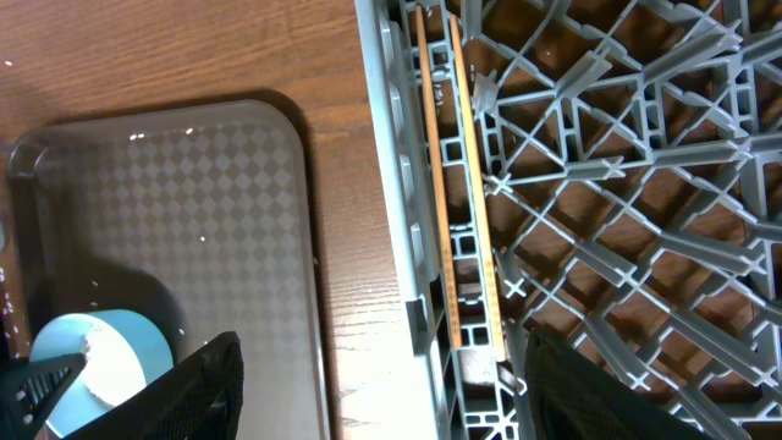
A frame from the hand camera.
Teleop check: in the wrist view, should I jog up or down to line up with the small light-blue cup, and how far?
(1) up: 0.242m (2) down: 0.242m
(2)

In the hand cam, gripper up or down to aim squarely at the thin wooden chopstick at [433, 135]?
(1) up (2) down
(1)

Can you see if the small light-blue cup is left of the fingertips?
(1) Yes (2) No
(1)

